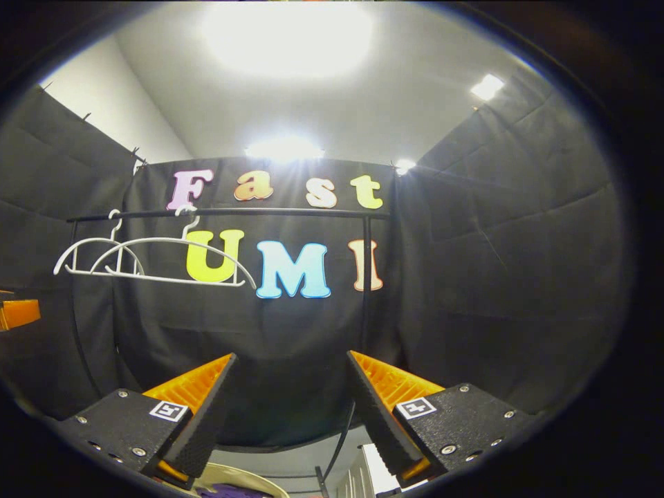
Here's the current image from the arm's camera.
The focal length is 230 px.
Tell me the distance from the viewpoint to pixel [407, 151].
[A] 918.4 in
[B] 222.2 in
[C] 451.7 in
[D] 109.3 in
D
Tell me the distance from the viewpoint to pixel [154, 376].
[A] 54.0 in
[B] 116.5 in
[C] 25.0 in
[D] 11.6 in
C
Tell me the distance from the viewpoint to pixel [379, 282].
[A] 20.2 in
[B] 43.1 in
B
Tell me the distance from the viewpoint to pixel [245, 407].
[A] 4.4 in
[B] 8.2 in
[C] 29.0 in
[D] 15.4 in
C
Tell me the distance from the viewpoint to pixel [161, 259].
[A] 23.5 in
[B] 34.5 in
B
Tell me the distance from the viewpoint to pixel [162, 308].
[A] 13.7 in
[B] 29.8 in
B
